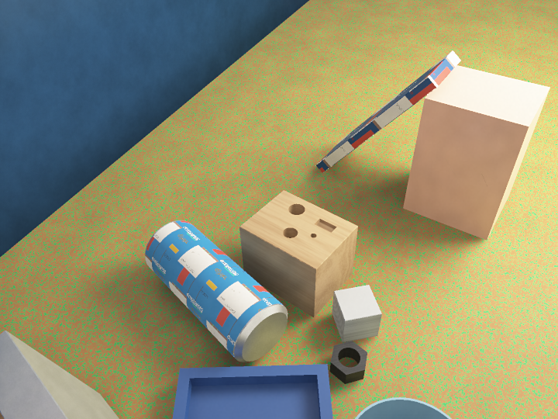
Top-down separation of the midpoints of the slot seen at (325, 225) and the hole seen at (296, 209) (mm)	31 mm
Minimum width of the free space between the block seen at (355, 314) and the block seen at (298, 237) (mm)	9 mm
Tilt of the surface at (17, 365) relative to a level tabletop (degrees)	14°
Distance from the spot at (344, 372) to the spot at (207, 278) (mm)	124 mm
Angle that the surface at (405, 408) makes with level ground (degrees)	89°
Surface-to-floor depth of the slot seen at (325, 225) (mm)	4 mm
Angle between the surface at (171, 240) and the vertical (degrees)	76°
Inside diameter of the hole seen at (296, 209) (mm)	15 mm
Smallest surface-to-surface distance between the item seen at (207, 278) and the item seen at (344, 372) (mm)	39 mm
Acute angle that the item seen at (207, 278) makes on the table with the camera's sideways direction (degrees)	48°
